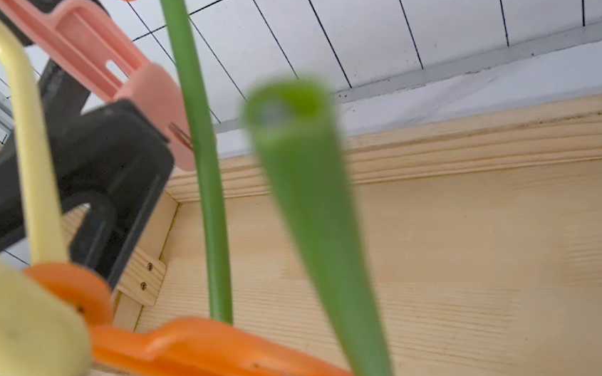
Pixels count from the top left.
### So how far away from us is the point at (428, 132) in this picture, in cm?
Approx. 39.5 cm

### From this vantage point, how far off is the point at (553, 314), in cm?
Approx. 33.1 cm

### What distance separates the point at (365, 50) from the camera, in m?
Approx. 0.523 m

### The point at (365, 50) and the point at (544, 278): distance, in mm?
Approx. 276 mm

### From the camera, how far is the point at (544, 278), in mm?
Approx. 345 mm

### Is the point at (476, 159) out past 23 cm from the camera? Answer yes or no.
Yes

